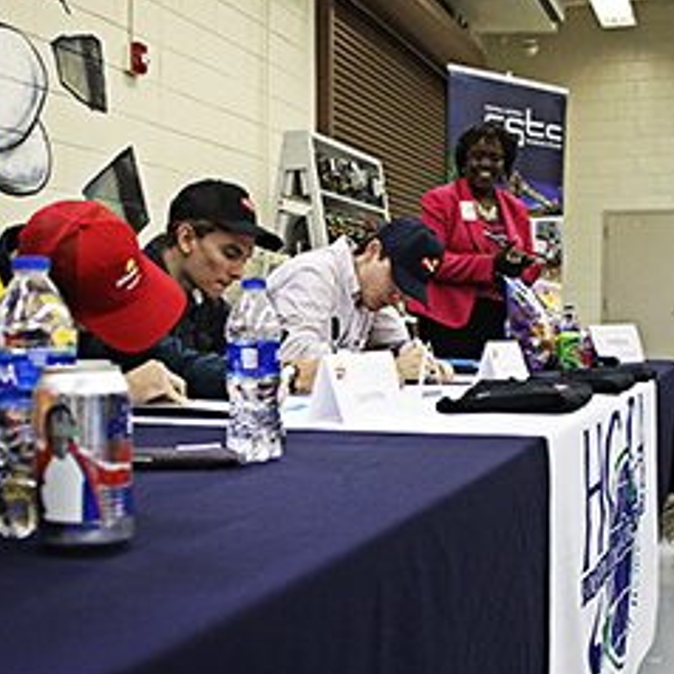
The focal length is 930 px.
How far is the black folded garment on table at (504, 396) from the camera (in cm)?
156.9
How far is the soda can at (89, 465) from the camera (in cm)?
59.9
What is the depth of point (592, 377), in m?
2.02
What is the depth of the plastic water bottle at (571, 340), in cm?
265.8
